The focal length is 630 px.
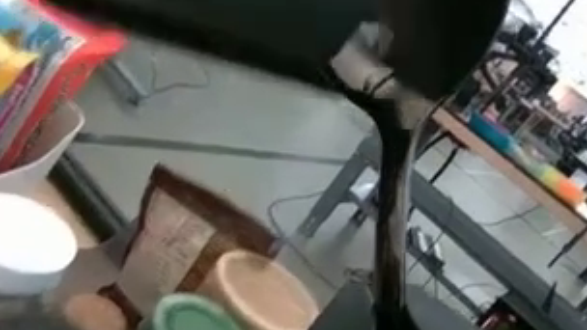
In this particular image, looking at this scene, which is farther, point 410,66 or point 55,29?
point 55,29

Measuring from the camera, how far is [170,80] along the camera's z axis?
3.682 metres

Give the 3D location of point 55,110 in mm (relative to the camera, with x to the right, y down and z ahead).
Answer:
(-151, -34, 405)

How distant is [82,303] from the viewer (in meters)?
0.307

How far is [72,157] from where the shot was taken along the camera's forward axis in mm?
499

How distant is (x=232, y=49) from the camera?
94 mm

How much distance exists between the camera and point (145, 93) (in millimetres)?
3305

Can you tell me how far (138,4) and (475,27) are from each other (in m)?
0.051

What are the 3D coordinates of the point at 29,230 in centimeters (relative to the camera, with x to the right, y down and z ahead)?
(-10.3, 2.6, 24.6)

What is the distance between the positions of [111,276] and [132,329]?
3.1 cm

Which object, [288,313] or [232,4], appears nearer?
[232,4]

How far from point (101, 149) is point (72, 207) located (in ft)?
7.105

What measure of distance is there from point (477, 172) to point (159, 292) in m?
3.202

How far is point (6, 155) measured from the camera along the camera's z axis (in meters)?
0.385

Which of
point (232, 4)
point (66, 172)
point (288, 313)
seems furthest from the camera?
point (66, 172)

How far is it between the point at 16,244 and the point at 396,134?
18.6 centimetres

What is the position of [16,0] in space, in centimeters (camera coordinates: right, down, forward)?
(-16.8, -9.9, 39.2)

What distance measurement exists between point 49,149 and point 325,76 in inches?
13.91

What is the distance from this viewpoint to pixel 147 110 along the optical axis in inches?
123.42

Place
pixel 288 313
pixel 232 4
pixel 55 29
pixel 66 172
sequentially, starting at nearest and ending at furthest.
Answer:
pixel 232 4
pixel 288 313
pixel 55 29
pixel 66 172

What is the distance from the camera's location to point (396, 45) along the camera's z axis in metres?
0.101

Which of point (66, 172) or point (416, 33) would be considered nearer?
point (416, 33)

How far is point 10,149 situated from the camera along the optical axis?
38.4 cm
